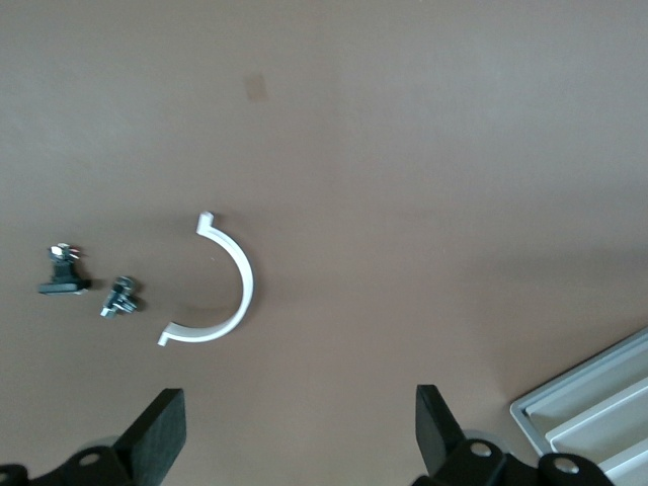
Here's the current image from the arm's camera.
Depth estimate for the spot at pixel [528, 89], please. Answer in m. Its depth is about 0.466 m.
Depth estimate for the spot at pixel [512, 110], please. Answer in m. Its depth is about 0.473 m.
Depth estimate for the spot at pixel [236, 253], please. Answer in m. Its depth is about 0.508 m.
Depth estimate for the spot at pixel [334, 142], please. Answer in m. Its depth is about 0.483 m.
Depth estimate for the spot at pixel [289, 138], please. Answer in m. Its depth is about 0.482 m.
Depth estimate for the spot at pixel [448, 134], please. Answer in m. Its depth is about 0.480 m.
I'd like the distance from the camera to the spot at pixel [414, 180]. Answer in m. That's 0.495 m.
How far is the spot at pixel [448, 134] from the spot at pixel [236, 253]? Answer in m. Close to 0.305 m.
